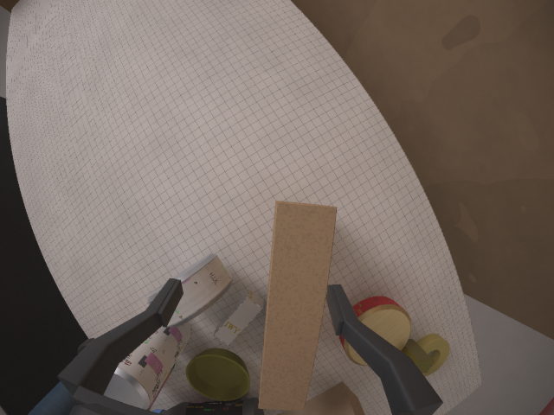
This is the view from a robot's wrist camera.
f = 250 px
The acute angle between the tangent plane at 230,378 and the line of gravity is 90°.
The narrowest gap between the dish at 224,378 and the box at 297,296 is 0.7 in.
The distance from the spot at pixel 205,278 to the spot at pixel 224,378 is 6.9 in.
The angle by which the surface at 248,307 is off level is 0°.
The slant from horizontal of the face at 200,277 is 46°.
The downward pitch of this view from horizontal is 88°.
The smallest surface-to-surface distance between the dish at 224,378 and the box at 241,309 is 0.7 in.
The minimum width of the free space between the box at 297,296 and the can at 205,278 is 1.4 in.
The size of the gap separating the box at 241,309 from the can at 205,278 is 0.9 in.
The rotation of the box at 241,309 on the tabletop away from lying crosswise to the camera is 51°.
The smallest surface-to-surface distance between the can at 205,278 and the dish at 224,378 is 2.4 in.
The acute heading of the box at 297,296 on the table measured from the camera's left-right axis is 85°.
